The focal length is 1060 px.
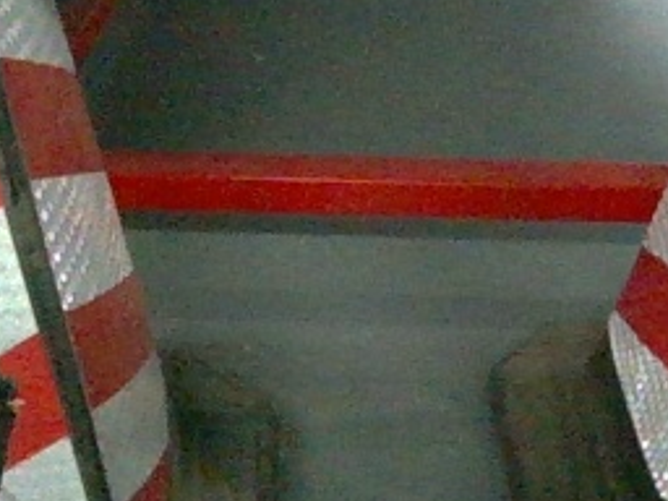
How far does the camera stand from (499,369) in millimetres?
898

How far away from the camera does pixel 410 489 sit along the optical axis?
0.822 metres

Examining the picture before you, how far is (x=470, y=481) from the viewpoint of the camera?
2.710 feet

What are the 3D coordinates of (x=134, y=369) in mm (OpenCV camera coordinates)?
(-117, 69, 635)

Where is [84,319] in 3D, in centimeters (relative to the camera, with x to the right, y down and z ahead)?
(-12.6, 3.4, 54.5)

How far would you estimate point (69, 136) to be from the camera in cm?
54.1

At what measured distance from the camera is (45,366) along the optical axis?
517 mm

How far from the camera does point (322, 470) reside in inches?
32.98

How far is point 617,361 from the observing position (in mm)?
778

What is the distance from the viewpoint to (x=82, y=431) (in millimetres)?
548

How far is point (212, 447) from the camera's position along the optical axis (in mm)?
772

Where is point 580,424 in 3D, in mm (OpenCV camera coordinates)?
(193, 135, 832)
